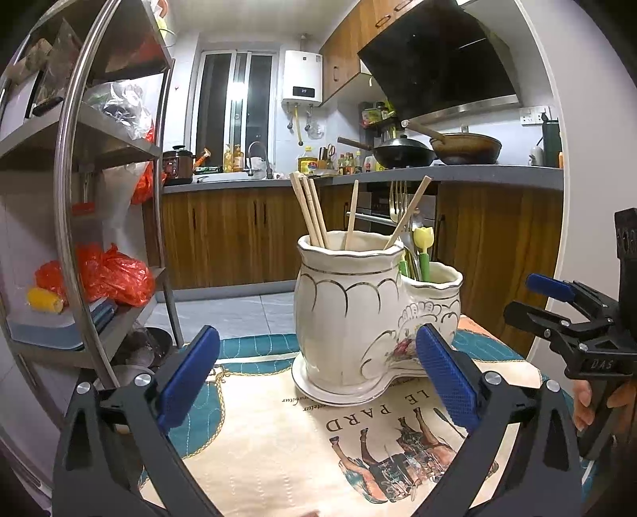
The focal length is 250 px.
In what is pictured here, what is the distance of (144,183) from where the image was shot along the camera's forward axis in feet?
3.392

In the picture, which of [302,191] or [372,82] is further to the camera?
[372,82]

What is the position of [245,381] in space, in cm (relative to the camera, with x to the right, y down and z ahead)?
(-7.3, 12.6, 22.7)

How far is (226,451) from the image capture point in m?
0.142

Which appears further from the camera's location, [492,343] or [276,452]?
[492,343]

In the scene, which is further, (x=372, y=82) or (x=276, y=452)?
(x=372, y=82)

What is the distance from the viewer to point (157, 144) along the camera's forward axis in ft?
2.137

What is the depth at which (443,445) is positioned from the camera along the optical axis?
14.2 centimetres

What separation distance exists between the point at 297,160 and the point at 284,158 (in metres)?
0.124

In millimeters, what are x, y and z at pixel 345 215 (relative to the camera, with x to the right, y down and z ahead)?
(158, -240, 1273)

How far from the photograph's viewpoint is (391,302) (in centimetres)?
17.3

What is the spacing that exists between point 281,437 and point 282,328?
1.158 meters

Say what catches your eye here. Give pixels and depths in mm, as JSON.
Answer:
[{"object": "white ceramic double utensil holder", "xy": [350, 314], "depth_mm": 165}, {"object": "printed cloth", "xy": [279, 436], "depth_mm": 166}, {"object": "kitchen counter", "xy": [438, 174], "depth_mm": 598}]

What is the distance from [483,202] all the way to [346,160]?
4.920ft

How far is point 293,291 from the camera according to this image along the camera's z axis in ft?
5.756

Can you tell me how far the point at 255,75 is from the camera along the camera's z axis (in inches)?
71.86

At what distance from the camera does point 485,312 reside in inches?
19.93

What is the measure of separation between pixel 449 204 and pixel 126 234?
147.6 cm
